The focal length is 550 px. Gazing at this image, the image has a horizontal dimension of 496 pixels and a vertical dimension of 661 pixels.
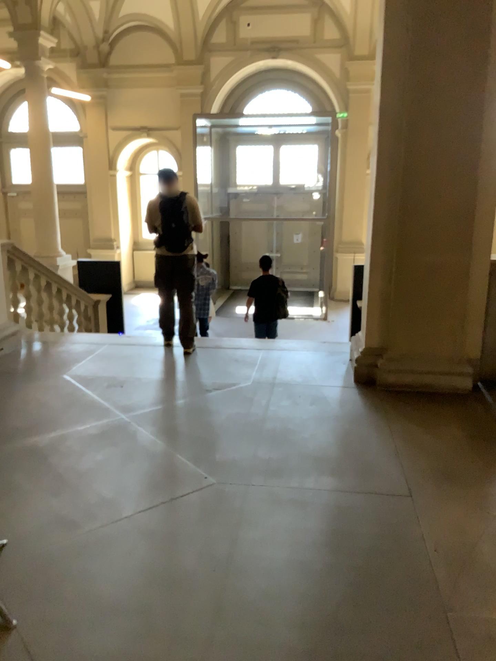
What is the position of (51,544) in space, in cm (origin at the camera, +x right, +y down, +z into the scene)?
(-86, 98, 244)

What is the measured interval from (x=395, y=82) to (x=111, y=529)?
355 cm

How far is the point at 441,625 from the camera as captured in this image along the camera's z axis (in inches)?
78.7

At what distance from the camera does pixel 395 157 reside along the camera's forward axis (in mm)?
4152

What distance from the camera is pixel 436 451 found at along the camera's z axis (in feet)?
10.9

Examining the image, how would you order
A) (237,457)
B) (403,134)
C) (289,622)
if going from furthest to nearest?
(403,134), (237,457), (289,622)

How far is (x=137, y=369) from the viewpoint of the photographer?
193 inches

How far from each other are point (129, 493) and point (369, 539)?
123cm

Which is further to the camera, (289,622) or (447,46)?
(447,46)

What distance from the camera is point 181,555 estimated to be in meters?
2.39

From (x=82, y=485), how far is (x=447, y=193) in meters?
3.21

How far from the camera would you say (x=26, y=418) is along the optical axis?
382 cm

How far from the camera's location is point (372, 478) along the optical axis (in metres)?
3.03

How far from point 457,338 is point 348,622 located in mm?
2867

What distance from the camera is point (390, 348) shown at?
178 inches

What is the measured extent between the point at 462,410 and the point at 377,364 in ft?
2.53

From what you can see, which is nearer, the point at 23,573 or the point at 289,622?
the point at 289,622

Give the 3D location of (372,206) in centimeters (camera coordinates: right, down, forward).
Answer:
(99, -92, 437)

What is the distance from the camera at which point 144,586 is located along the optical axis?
2195 millimetres

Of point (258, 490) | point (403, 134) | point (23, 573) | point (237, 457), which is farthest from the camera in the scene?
point (403, 134)

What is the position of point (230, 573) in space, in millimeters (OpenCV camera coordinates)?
(-70, 1027, 2273)

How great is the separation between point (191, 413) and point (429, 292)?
2056mm

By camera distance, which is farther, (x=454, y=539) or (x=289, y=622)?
(x=454, y=539)
